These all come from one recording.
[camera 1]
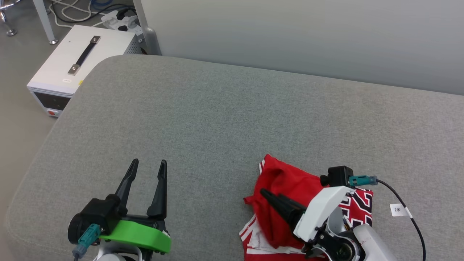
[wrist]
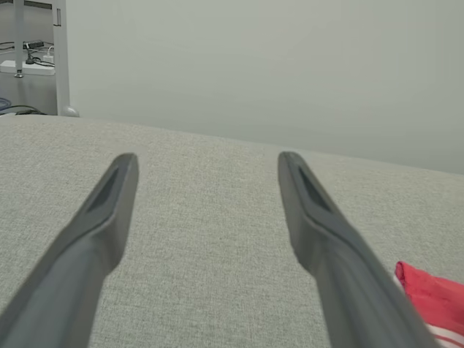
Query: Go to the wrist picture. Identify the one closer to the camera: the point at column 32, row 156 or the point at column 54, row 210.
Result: The point at column 54, row 210.
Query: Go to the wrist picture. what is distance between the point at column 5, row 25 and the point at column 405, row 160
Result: 97.3 inches.
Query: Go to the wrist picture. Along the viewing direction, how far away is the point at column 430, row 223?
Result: 15.9 inches.
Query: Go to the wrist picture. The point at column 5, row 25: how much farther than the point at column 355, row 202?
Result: 67.2 inches.
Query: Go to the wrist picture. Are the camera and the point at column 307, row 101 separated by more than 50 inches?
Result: No.
